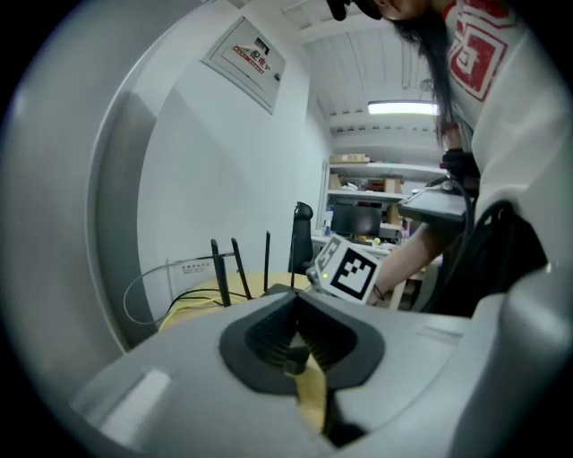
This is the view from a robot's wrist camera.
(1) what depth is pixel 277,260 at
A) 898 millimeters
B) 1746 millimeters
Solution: A
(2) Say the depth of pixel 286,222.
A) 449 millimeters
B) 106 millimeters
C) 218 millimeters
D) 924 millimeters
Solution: D
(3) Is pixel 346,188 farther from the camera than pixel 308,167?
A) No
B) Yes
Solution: B
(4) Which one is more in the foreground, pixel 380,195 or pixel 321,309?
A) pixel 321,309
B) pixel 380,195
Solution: A
